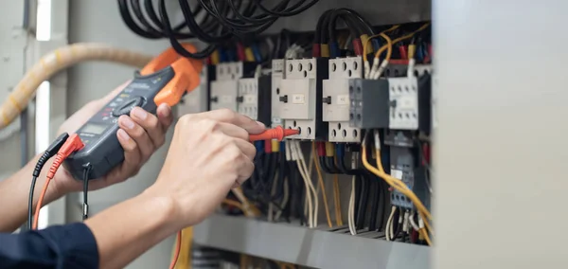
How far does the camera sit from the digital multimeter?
Along the camera's viewing axis, the digital multimeter is 109.8 cm out.
